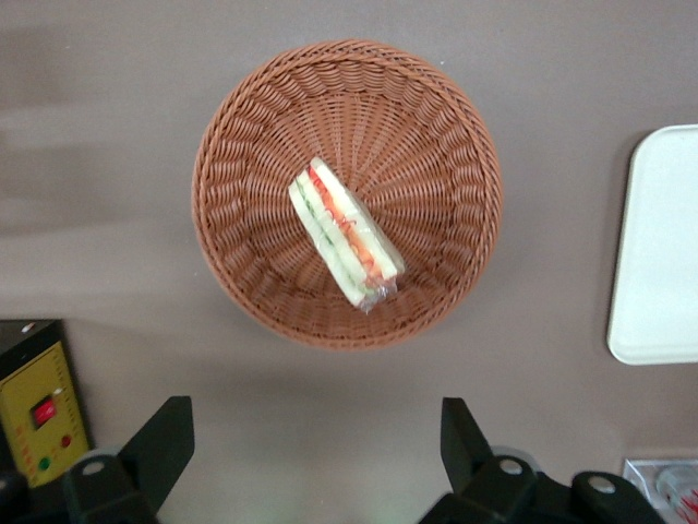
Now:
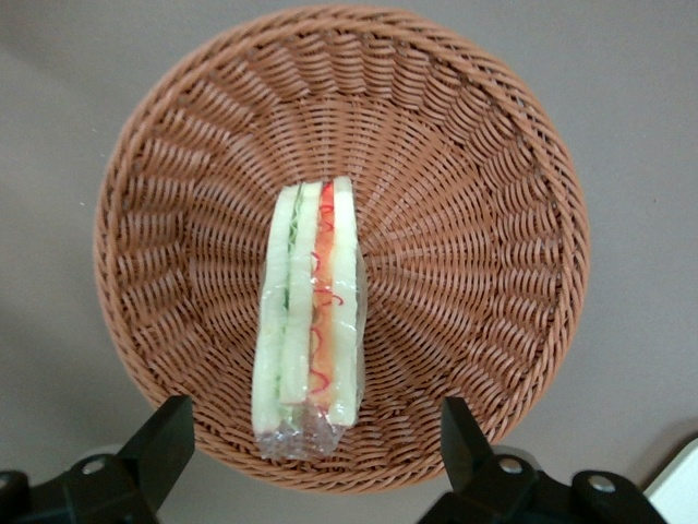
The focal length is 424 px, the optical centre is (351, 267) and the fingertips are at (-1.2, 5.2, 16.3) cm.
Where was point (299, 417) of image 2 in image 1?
[370, 286]
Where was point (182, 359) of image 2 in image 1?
[304, 313]
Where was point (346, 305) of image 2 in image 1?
[358, 221]
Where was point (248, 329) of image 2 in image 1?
[325, 275]
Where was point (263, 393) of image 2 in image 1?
[346, 286]
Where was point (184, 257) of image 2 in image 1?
[266, 261]
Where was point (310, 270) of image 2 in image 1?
[330, 218]
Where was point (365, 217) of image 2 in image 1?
[343, 170]
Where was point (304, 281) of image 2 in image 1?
[331, 225]
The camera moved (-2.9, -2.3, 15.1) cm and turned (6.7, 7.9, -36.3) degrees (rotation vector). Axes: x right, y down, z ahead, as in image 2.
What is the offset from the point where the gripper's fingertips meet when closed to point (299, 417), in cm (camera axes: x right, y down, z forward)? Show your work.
Same point in image 1: (370, 286)
Lens distortion: small
Corrected for the turn = (370, 286) rotated by (-6.7, -7.9, 36.3) degrees = (284, 323)
Parallax in y = 323 - 417 = -94 px
Pixels from centre = 323 - 267 = 56 px
Depth = (focal length * move down - pixels from centre * move ahead) / parallax = (424 * (-2.3) - 56 * 15.1) / (-94) = (-975.2 - 845.6) / (-94) = -1820.8 / (-94) = 19.4 cm
Right of the camera = (x - centre x) * depth / focal length = (299 - 351) * 19.4 / 424 = -2.4 cm
Down from the camera = (y - centre y) * depth / focal length = (417 - 267) * 19.4 / 424 = 6.9 cm
Offset = (right, down, depth) - fingertips = (-2.4, 6.9, 19.4) - (-1.2, 5.2, 16.3) = (-1.2, 1.7, 3.1) cm
Between the fingers? no
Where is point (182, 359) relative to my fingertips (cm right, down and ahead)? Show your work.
Same point in image 1: (304, 313)
Lens distortion: small
Corrected for the turn = (304, 313) rotated by (-6.7, -7.9, 36.3) degrees = (211, 306)
Parallax in y = 306 - 359 = -53 px
Pixels from centre = 306 - 267 = 39 px
Depth = (focal length * move down - pixels from centre * move ahead) / parallax = (424 * (-2.3) - 39 * 15.1) / (-53) = (-975.2 - 588.9) / (-53) = -1564.1 / (-53) = 29.5 cm
Right of the camera = (x - centre x) * depth / focal length = (182 - 351) * 29.5 / 424 = -11.8 cm
Down from the camera = (y - centre y) * depth / focal length = (359 - 267) * 29.5 / 424 = 6.4 cm
Offset = (right, down, depth) - fingertips = (-11.8, 6.4, 29.5) - (-1.2, 5.2, 16.3) = (-10.6, 1.2, 13.2) cm
Between the fingers? no
